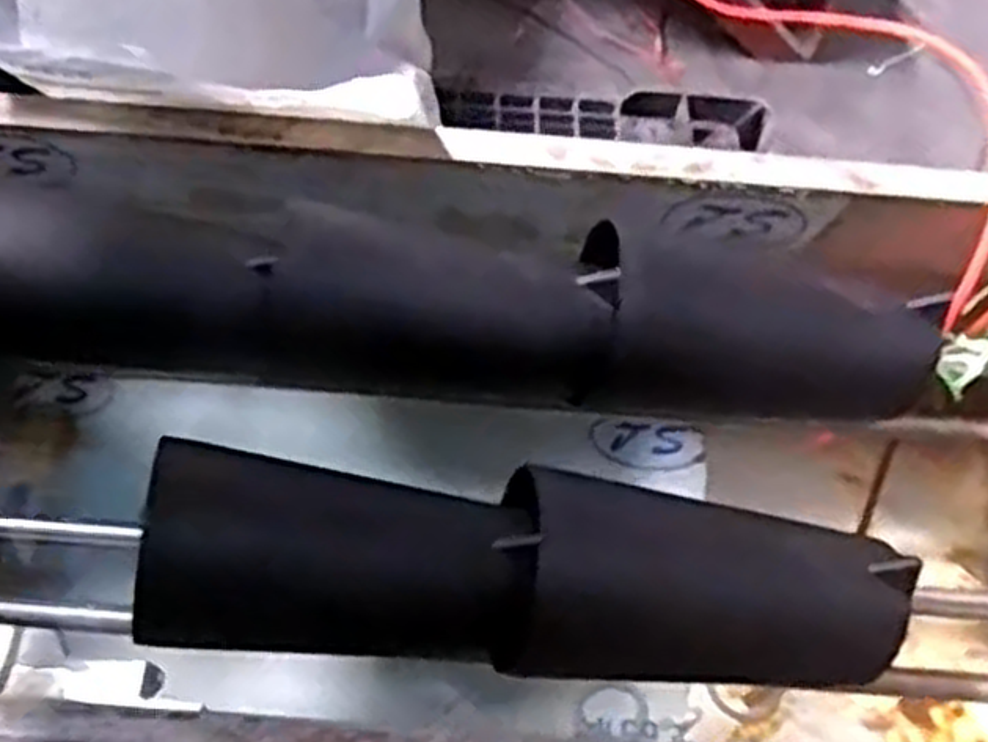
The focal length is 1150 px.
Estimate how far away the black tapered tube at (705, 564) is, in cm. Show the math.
Opposite edges: (529, 572), (911, 597)
Actual size: about 24.5 cm
Apparent size = sqrt((911 - 529)^2 + (597 - 572)^2) = 383 px
Distance = focal length * actual size / apparent size = 1150 * 24.5 / 383 = 73.6 cm
